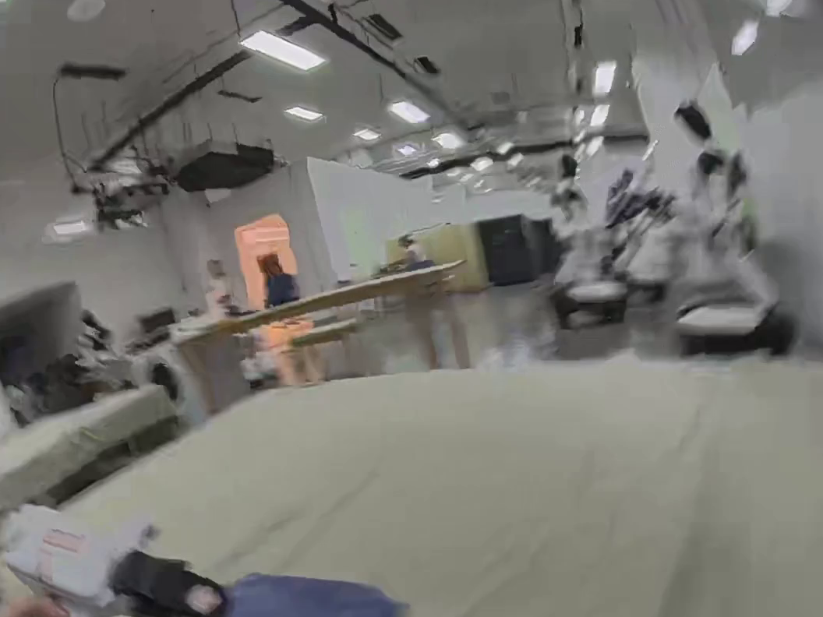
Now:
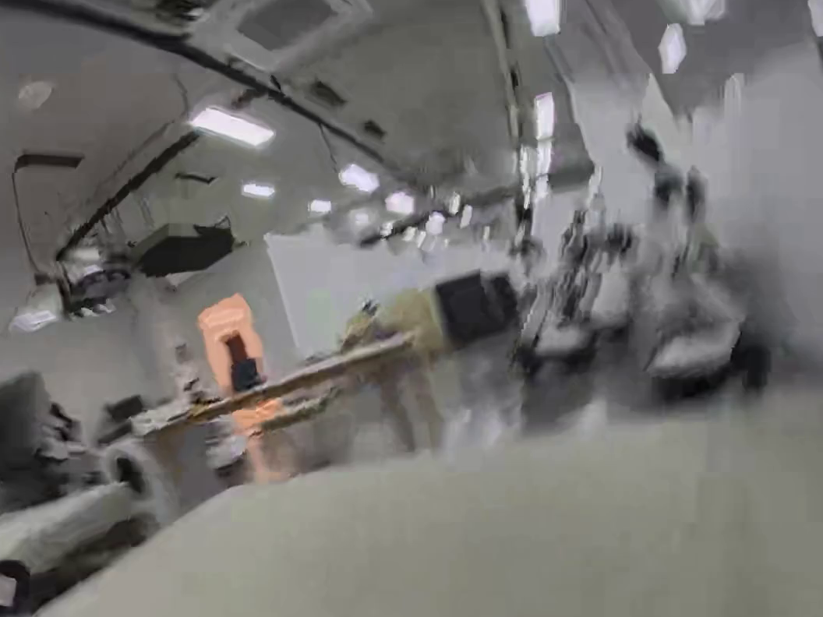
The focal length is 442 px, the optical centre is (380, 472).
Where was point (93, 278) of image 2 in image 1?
[130, 191]
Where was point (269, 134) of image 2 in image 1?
[320, 61]
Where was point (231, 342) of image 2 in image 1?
[267, 260]
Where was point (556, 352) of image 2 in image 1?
[590, 300]
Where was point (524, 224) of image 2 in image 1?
[570, 176]
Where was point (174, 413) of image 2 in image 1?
[207, 324]
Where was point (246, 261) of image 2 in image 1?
[286, 182]
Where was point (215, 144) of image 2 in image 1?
[263, 66]
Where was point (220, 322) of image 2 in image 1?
[257, 240]
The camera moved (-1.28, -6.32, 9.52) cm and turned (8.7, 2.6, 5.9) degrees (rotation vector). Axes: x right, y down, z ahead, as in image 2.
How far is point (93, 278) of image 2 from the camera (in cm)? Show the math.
Match in image 1: (130, 191)
Lens distortion: too large to triangulate
Depth ~ 603.6 cm
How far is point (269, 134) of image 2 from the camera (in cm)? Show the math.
Match in image 1: (320, 61)
Lens distortion: too large to triangulate
Depth ~ 386.5 cm
